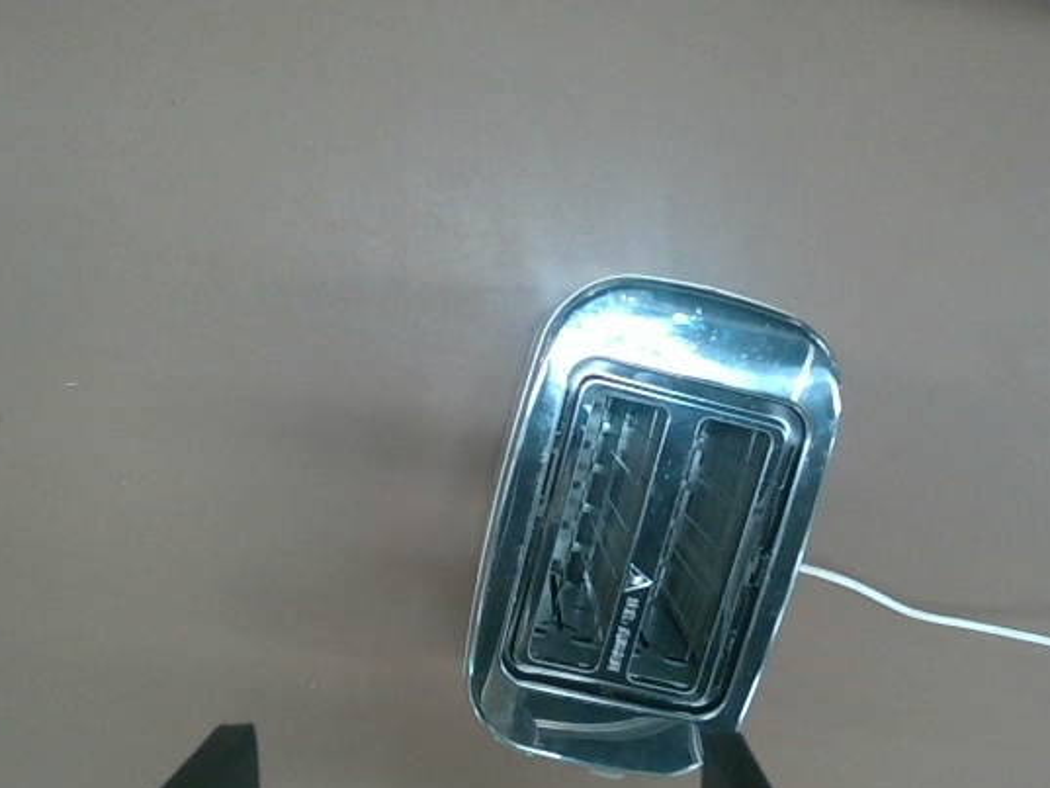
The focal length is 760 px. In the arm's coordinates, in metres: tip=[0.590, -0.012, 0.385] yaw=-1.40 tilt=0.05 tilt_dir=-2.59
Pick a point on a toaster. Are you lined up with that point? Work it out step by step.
Toaster: pixel (659, 526)
Spot straight below the gripper: (503, 527)
Gap right in the image ≈ 0.076 m
Gap up in the image ≈ 0.000 m
Image right, in the arm's axes = (cos(yaw), sin(yaw)) = (cos(-1.40), sin(-1.40)) = (0.170, -0.985)
Image up, in the arm's axes = (-sin(yaw), cos(yaw)) = (0.985, 0.170)
Move = gap right * image right + gap up * image up = 0.076 * (0.170, -0.985) + 0.000 * (0.985, 0.170) = (0.013, -0.075) m
New position = tip + move = (0.590, -0.012) + (0.013, -0.075) = (0.603, -0.087) m
Length of the move = sqrt(0.013^2 + (-0.075)^2) = 0.076 m
Lined up (within 0.02 m)? 0.076 >= 0.02, so no
